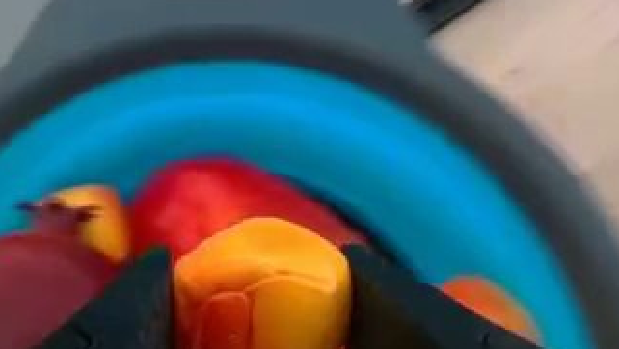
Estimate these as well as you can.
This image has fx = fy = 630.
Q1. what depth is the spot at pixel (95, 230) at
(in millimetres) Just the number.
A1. 156

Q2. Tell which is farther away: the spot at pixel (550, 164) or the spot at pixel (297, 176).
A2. spot at pixel (297, 176)

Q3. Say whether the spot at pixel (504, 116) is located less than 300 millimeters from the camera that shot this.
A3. yes

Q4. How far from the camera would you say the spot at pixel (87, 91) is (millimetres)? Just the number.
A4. 167

